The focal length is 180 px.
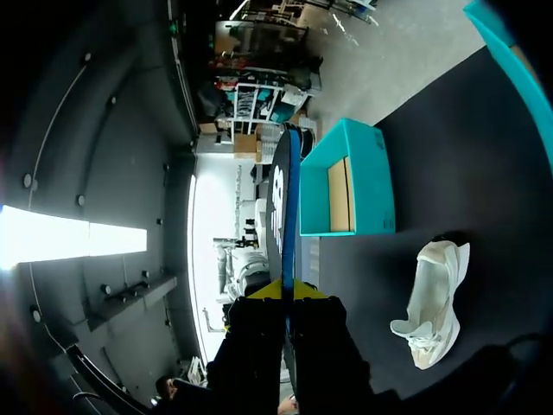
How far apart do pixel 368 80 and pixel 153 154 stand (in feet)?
14.449

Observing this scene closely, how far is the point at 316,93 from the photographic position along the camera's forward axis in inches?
104.07

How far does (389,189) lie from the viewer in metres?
0.418

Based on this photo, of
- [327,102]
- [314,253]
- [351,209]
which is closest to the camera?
[351,209]

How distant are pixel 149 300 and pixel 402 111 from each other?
400.8 cm

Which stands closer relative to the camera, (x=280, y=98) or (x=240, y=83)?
(x=240, y=83)

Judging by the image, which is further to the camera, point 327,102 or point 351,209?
point 327,102

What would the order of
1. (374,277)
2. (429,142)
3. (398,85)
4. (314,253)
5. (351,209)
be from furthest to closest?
1. (398,85)
2. (314,253)
3. (351,209)
4. (374,277)
5. (429,142)

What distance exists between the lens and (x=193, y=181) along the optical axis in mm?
4401

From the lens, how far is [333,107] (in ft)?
7.323

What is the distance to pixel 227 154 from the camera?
4657 mm

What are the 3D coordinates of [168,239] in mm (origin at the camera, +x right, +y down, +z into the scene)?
(-3220, 695, 4055)

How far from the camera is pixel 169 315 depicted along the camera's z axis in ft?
12.231

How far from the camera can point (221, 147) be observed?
465.3cm

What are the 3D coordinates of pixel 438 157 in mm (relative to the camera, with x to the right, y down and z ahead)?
(319, -118, 276)

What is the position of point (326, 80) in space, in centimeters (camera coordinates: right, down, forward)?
(61.0, -214.6, 233.8)

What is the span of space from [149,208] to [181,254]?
150.4 centimetres

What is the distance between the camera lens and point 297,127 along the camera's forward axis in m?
1.510

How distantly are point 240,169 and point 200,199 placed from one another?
4.729 ft

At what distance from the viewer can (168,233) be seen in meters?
4.078

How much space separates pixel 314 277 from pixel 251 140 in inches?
90.64

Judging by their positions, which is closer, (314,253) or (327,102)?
(314,253)

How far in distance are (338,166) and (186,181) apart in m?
4.795
